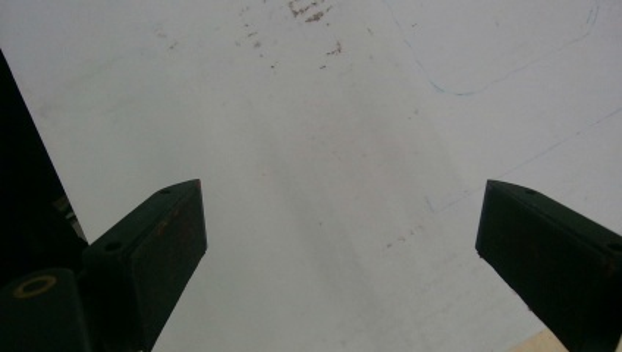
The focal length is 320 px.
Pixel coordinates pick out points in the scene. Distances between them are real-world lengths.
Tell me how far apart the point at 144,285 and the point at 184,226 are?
2.0 cm

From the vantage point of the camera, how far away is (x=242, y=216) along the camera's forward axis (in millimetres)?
251

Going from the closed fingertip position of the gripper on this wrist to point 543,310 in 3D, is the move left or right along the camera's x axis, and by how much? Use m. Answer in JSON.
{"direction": "right", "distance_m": 0.045}

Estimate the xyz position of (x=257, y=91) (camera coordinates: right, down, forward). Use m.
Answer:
(-0.043, -0.068, 0.260)

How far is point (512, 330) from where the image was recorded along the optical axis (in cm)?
25.4

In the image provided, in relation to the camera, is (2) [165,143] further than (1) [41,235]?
No

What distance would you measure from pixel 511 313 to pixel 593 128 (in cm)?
17.5

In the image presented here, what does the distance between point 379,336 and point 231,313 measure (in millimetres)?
116

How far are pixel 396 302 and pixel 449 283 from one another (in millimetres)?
46

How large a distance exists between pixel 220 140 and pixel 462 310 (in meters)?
0.24

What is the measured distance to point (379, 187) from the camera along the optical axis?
0.26 meters

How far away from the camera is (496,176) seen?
0.870 ft

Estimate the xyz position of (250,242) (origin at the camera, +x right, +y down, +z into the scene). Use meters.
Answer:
(-0.047, 0.052, 0.249)

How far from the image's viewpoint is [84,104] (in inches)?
9.92

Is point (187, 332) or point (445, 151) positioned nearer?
point (187, 332)

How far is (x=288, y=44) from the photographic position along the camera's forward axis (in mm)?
265

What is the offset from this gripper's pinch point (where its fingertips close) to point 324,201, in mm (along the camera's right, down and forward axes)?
(3, 14, 143)

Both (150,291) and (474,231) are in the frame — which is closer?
(150,291)

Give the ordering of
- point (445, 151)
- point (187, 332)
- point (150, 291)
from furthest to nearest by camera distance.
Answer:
point (445, 151)
point (187, 332)
point (150, 291)

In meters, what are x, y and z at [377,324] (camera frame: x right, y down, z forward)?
(0.052, 0.117, 0.248)

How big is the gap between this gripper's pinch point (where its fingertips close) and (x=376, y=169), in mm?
154

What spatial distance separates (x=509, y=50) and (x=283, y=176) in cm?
22.5

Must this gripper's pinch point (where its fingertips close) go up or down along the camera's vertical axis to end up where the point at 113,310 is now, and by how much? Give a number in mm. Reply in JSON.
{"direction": "down", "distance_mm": 18}

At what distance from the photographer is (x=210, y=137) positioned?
25.5 centimetres

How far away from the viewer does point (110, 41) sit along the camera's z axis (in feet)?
0.84

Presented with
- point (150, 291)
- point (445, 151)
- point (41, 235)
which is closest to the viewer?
point (150, 291)

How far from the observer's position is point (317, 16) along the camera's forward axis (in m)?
0.27
